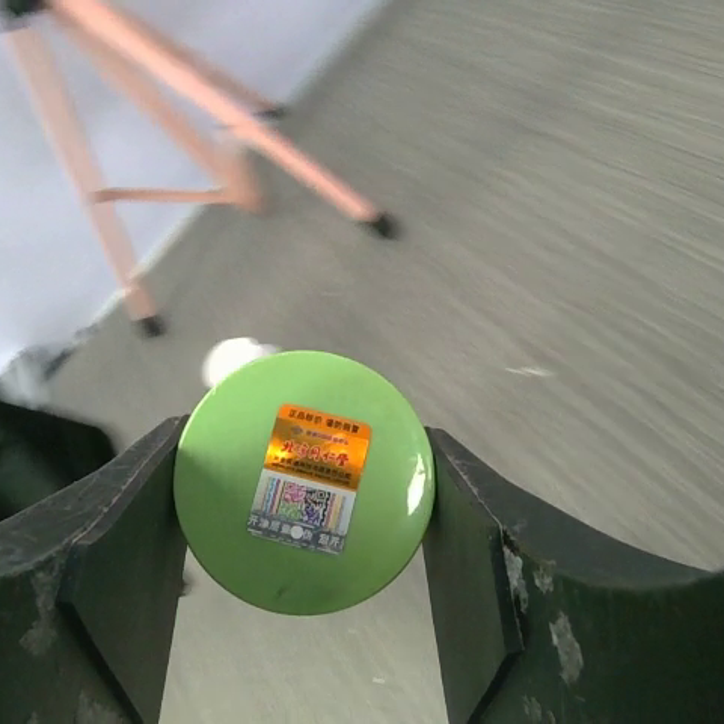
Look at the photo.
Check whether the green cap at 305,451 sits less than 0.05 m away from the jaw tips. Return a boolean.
True

